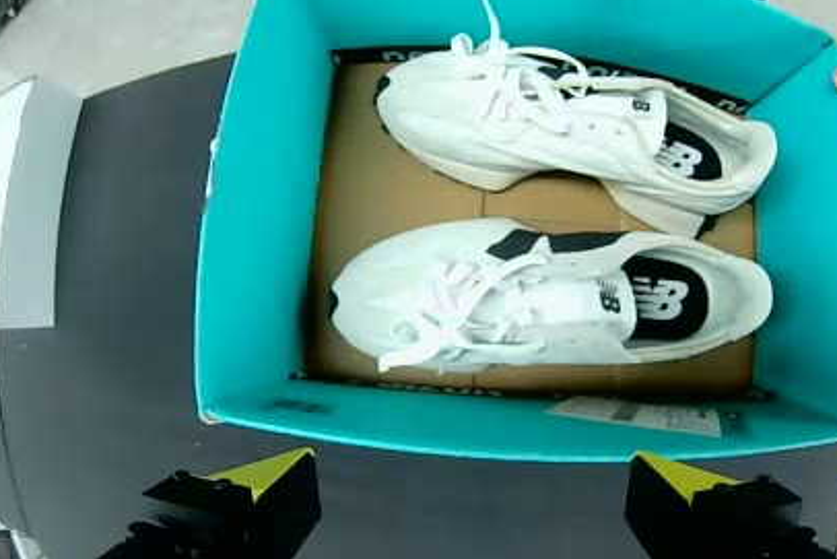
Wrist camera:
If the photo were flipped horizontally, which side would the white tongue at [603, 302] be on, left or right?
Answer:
left
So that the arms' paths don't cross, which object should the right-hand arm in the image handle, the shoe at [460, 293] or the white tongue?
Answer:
the white tongue
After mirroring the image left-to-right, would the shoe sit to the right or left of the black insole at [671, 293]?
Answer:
right
